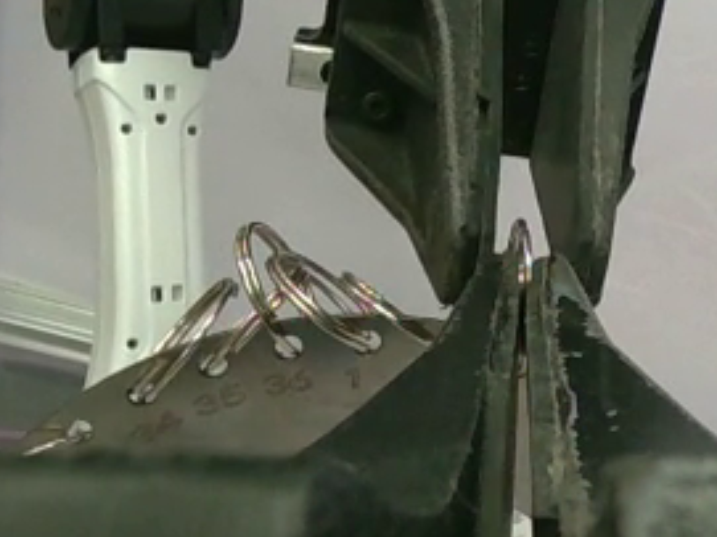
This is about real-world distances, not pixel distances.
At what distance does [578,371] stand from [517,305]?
25 mm

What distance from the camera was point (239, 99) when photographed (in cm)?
80.8

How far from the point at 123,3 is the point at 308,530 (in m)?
0.54

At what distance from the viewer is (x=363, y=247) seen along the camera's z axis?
33.53 inches

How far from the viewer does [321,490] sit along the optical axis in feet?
0.12

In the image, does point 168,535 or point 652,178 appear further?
point 652,178

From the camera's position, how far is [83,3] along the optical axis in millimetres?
538

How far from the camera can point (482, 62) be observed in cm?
17.0

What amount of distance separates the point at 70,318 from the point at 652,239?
1.551ft

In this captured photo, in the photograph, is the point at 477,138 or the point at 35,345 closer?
the point at 477,138

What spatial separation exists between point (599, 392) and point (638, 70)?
0.11m

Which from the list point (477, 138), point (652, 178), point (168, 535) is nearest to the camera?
point (168, 535)

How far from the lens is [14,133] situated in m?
0.85

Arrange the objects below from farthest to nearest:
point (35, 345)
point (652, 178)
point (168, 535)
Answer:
point (35, 345), point (652, 178), point (168, 535)

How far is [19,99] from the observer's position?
2.731 ft

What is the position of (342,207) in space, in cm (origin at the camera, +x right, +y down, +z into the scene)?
(-1.1, -4.9, 83.8)

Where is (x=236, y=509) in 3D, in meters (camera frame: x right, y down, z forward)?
(-0.004, 0.008, 0.036)

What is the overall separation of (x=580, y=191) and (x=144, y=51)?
1.379 feet

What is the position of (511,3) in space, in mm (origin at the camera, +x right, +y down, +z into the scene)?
(32, -55, 209)

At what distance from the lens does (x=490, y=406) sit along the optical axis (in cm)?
9.3

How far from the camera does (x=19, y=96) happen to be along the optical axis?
0.83 meters

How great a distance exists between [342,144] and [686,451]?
5.74 inches

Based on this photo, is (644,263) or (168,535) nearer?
(168,535)
